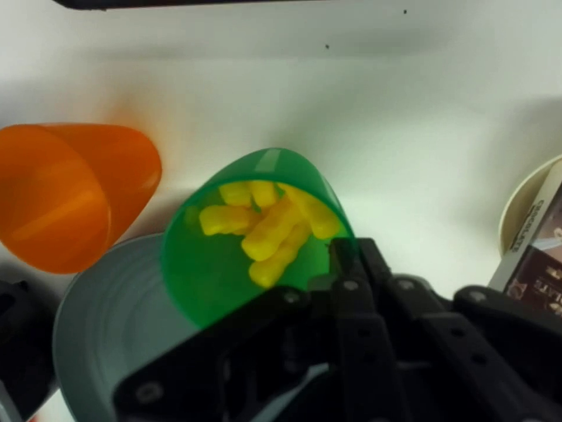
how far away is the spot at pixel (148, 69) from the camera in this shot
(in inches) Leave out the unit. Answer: 10.3
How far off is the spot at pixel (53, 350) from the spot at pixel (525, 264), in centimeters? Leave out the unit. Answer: 31.5
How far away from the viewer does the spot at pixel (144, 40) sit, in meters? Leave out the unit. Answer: 0.254
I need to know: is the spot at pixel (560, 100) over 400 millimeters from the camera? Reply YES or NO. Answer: NO
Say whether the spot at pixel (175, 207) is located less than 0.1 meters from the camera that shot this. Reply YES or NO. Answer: NO
